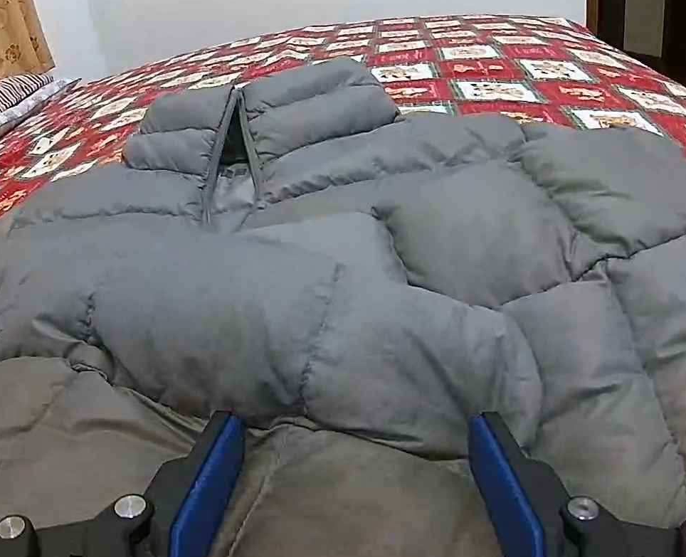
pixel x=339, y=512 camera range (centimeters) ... 9
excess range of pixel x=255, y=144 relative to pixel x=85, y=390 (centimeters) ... 14
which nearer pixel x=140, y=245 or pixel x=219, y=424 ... pixel x=219, y=424
